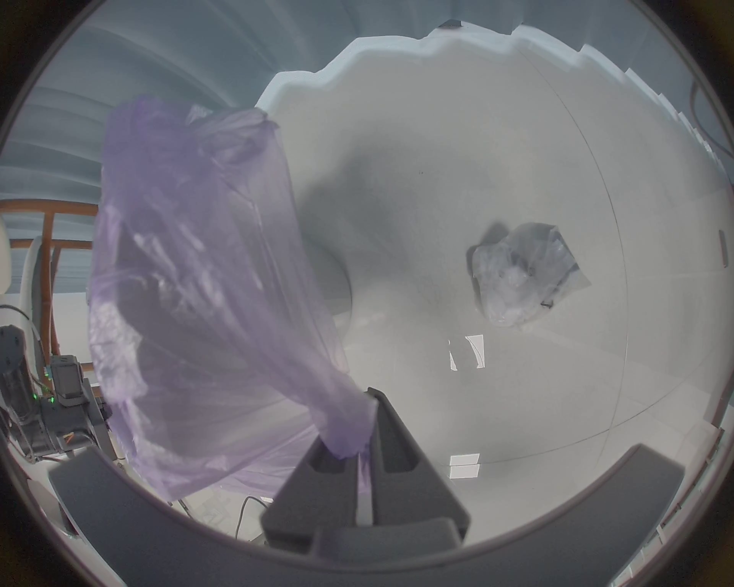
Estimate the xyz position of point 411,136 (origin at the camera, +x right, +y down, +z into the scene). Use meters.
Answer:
(0.060, -0.211, 0.217)

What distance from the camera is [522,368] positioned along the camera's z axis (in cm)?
18.8

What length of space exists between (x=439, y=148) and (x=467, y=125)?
2.20 inches

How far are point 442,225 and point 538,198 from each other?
4.94 inches

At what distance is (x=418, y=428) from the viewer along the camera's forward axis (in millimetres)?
232

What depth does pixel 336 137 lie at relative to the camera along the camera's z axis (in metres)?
0.250

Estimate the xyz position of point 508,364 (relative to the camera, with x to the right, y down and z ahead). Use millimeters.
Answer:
(167, 82, 194)

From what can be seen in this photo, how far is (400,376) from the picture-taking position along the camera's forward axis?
0.772 ft

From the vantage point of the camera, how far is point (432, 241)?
0.219 m

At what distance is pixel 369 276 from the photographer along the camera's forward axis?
244mm

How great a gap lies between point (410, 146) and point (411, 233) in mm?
123

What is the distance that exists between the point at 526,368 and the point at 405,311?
165 mm

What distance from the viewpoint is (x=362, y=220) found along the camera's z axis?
9.63 inches

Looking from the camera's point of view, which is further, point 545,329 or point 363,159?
point 363,159

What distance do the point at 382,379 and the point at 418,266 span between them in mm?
149

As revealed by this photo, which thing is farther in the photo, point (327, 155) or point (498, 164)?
point (327, 155)

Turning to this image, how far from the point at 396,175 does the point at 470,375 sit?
0.863 ft

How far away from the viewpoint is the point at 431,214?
0.217 metres

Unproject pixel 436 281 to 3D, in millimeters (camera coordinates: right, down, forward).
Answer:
(81, -15, 219)

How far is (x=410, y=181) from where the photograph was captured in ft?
0.733

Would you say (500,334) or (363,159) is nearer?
(500,334)
